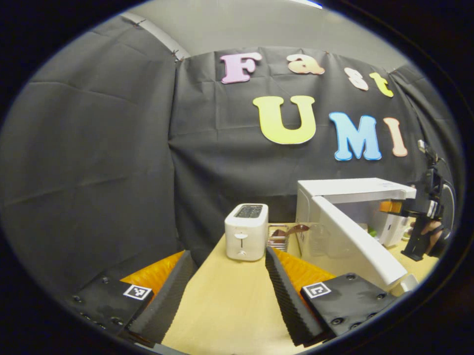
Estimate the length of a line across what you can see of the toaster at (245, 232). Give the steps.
Physical span: about 14.0 cm
Opposite edges: (224, 232), (268, 232)
Apparent span = 268 - 224 = 44 px
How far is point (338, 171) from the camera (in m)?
0.718
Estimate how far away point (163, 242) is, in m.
0.692
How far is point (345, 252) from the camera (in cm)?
17.0
